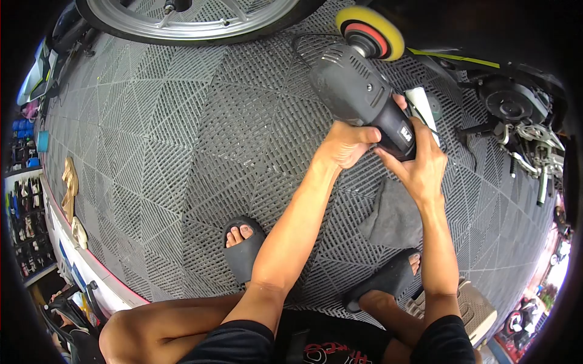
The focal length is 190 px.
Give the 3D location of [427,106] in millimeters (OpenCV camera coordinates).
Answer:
(360, -201, 370)

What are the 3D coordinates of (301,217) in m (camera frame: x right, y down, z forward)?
(0.015, 0.054, 0.284)

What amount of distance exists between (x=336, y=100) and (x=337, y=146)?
0.085m

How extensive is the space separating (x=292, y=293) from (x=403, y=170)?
48.5 cm

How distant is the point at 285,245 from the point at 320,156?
14.5cm

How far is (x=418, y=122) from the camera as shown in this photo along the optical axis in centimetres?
21.1

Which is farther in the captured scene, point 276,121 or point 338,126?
point 276,121

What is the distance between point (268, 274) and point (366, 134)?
240mm

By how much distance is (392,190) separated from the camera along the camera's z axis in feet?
1.397

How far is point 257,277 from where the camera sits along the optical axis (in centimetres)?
26.4

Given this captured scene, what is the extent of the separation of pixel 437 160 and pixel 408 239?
334mm

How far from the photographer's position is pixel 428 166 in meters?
0.208

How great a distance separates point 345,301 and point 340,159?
476 millimetres

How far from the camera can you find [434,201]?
0.766 feet

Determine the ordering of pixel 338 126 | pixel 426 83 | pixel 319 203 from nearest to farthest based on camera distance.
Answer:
pixel 338 126
pixel 319 203
pixel 426 83

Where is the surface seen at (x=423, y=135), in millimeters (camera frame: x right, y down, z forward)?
(179, -65, 204)

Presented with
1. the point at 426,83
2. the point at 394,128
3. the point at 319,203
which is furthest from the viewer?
the point at 426,83

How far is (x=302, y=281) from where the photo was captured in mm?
504

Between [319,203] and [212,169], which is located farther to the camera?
[212,169]

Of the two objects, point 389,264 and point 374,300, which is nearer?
point 374,300

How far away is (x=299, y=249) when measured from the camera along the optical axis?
0.946 feet

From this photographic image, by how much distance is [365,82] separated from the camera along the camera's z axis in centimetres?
16.4

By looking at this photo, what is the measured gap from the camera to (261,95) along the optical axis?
0.440 m
